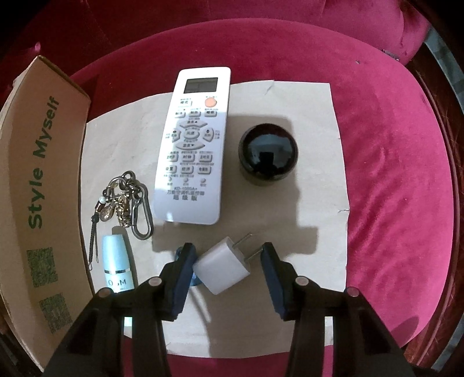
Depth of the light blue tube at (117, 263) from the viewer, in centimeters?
Around 12.0 cm.
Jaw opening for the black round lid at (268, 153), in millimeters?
It measures about 35 mm.
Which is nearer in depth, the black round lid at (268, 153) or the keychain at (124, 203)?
It's the black round lid.
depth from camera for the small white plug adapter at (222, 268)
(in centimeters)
About 10.0 cm.
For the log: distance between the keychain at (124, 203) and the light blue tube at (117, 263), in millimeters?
Somewhere around 53 mm.
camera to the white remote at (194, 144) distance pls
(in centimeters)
About 11.6 cm.
